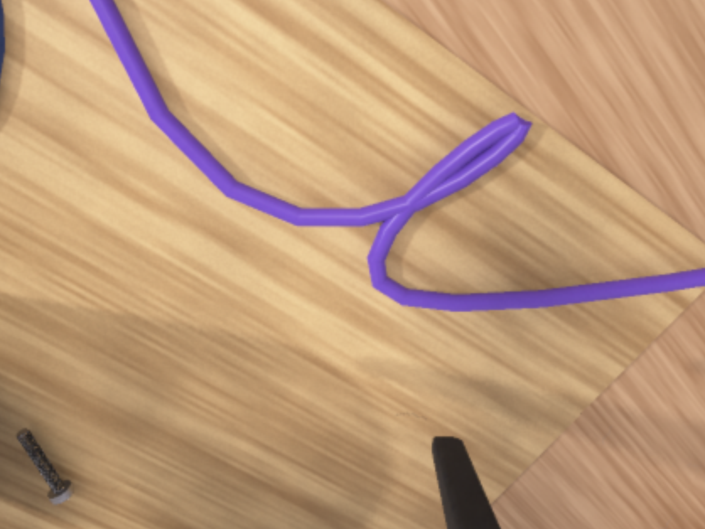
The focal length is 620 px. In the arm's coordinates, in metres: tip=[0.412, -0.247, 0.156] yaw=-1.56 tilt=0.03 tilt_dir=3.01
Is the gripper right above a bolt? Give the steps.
Bolt: pixel (46, 469)
Going straight down, the gripper lands at: (240, 285)
Error right in the image ≈ -0.063 m
Error up in the image ≈ -0.062 m
Image right, in the arm's axes = (cos(yaw), sin(yaw)) = (cos(-1.56), sin(-1.56)) = (0.011, -1.000)
Image up, in the arm's axes = (-sin(yaw), cos(yaw)) = (1.000, 0.011)
Move = error right × image right + error up × image up = -0.063 × (0.011, -1.000) + (-0.062) × (1.000, 0.011) = (-0.063, 0.062) m
New position = tip + move = (0.412, -0.247) + (-0.063, 0.062) = (0.349, -0.185) m
Length of the move = √((-0.063)² + 0.062²) = 0.088 m
Lined up (within 0.02 m)? 0.088 ≥ 0.02, so no
